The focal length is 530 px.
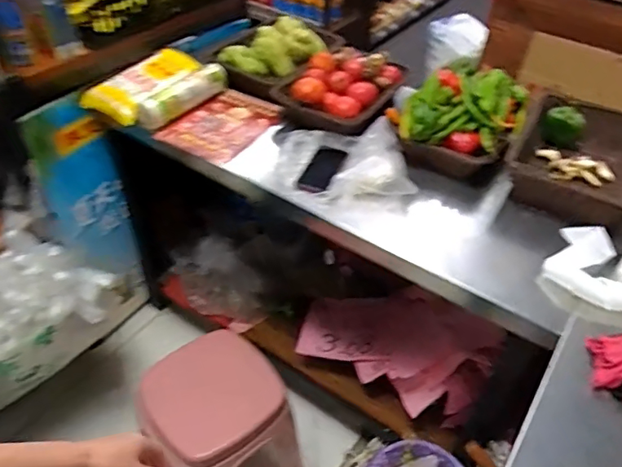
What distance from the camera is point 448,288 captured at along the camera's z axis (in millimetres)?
1022

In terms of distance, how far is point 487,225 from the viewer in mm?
1101

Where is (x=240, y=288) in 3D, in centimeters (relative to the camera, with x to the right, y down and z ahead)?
(-22.4, 17.8, 171.1)

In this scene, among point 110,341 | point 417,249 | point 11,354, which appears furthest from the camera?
point 110,341

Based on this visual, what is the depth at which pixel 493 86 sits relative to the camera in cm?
119.2

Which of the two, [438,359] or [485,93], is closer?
[485,93]

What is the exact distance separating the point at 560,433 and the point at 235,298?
114.2 cm

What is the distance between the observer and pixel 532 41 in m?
2.328

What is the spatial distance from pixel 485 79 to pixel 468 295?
51.8cm

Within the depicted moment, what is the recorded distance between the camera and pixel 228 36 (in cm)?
162.6

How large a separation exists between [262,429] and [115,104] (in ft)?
2.754

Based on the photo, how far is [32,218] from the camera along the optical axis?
4.878 feet

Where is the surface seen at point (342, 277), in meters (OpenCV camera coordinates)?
(0.097, 0.134, 1.617)

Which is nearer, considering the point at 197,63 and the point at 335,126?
the point at 335,126

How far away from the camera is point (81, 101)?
4.286ft

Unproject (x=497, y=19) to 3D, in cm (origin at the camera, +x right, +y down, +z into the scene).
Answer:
(88.2, -101.1, 251.6)

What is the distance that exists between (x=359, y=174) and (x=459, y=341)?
0.565 metres

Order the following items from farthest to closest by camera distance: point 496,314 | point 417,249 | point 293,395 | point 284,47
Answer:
point 293,395, point 284,47, point 417,249, point 496,314

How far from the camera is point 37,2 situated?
126.5 centimetres

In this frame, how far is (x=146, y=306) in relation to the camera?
191.8 centimetres

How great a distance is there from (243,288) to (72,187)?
0.578 meters

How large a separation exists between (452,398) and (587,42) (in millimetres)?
1825

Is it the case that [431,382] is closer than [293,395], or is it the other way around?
[431,382]
